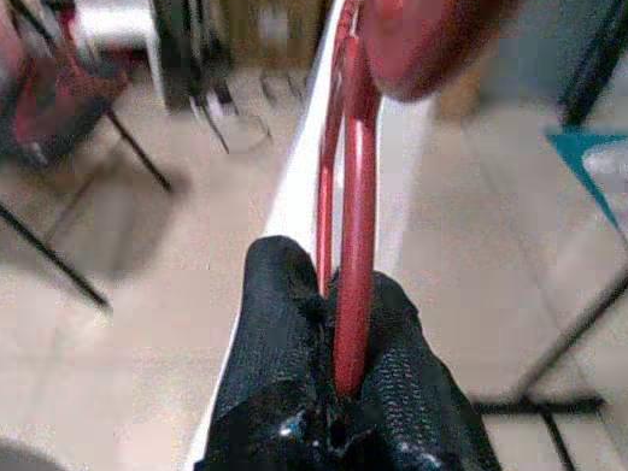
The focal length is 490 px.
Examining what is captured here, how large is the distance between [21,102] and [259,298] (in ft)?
3.371

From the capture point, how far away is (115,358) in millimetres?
936

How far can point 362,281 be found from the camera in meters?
0.062

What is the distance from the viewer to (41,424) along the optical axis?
838 millimetres

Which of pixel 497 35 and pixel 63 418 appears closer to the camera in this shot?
pixel 497 35

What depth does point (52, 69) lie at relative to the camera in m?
0.985

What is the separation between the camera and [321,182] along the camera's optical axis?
126 mm

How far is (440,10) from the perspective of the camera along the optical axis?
2.21 inches

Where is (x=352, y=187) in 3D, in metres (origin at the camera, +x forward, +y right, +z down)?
(0.063, 0.005, -0.006)

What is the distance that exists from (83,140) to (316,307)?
0.956m

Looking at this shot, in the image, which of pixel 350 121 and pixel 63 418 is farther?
pixel 63 418

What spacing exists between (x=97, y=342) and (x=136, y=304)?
11.6 centimetres

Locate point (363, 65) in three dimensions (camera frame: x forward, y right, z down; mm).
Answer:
(68, 7, -24)

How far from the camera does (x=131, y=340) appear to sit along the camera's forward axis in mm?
967

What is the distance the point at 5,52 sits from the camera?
2.908ft

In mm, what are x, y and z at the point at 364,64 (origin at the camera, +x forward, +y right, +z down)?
(68, 7, -24)

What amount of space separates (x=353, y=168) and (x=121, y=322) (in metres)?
1.037

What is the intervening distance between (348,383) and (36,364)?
1.047 m

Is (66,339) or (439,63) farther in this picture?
(66,339)

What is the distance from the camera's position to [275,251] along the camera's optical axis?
0.087 meters

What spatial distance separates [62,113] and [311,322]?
0.977 m
